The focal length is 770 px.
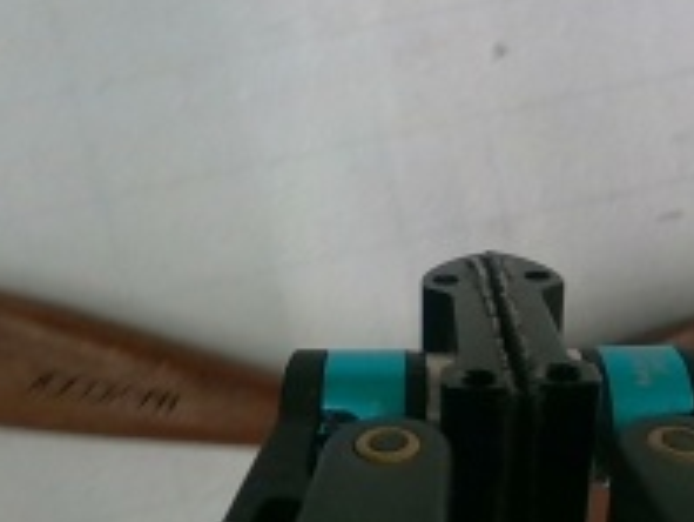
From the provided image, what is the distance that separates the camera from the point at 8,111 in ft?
0.46

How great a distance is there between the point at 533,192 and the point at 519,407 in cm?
7.4

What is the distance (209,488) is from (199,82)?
7.6cm

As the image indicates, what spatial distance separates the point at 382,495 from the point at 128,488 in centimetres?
9.8

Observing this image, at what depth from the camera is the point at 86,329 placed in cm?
14.2

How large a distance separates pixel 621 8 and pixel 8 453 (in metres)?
0.14

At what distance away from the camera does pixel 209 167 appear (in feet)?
0.46

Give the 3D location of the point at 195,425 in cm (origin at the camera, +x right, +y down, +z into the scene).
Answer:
(-2.8, 3.0, 14.2)

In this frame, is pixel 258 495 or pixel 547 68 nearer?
pixel 258 495

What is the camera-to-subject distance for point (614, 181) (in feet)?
0.46

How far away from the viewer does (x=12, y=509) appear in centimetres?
14.8

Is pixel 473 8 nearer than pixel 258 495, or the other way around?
pixel 258 495

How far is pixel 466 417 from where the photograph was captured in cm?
7.4

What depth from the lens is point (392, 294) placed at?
0.14m

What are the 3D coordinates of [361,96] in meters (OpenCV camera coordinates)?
(0.003, -0.029, 0.140)

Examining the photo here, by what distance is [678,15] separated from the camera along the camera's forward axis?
0.14 meters

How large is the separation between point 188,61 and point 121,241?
0.04 meters

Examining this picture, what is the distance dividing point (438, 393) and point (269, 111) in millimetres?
75

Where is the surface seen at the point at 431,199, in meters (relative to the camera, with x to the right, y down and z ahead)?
(0.016, -0.011, 0.141)

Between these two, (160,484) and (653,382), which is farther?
(160,484)

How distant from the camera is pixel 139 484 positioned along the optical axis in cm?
14.8
